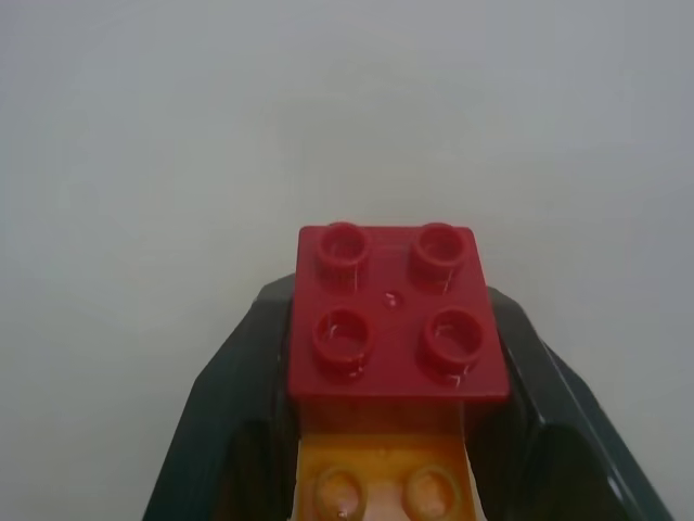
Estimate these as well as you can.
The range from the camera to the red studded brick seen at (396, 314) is 6.8 centimeters.
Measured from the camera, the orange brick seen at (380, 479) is 6.8 centimeters away.
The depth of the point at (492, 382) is 6.2 centimeters.
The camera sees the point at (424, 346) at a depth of 6.2 centimeters.
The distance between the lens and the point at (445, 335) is 6.6 centimeters.
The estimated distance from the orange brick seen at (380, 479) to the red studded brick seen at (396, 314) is 2.7 centimeters.
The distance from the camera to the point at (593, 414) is 5.8 centimeters.
